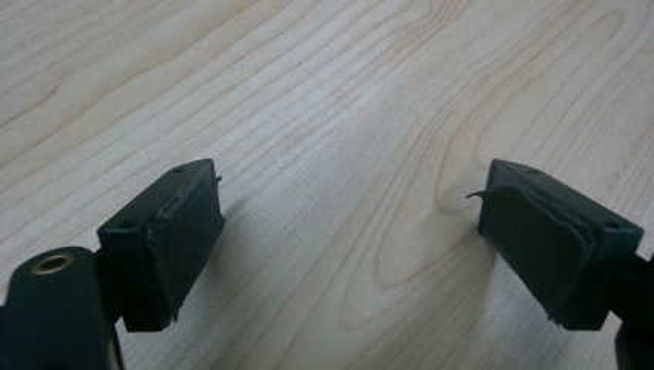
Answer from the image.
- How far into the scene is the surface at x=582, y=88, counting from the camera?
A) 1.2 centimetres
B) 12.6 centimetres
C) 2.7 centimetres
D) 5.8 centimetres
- B) 12.6 centimetres
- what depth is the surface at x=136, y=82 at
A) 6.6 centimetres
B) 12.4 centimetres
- B) 12.4 centimetres
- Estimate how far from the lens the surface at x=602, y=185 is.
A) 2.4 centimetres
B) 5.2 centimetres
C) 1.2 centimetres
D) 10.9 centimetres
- D) 10.9 centimetres
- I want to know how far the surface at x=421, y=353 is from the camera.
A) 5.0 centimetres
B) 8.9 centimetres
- B) 8.9 centimetres
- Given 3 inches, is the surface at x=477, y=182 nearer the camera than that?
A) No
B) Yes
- A) No
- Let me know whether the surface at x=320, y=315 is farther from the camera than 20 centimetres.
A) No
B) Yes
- A) No
